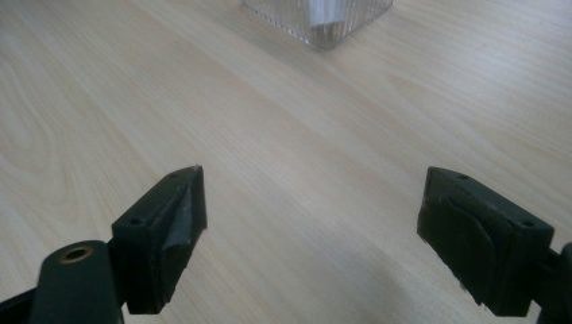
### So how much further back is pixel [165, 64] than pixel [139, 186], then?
51 mm.

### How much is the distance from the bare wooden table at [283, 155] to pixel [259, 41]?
103 mm.

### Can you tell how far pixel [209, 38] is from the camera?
225 mm.

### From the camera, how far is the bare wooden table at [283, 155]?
166 mm.

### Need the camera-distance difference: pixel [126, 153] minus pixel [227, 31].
-52 mm.

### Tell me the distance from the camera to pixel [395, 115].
174 mm.

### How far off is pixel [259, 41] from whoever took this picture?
219 mm.

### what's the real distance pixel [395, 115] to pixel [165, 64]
165 mm.

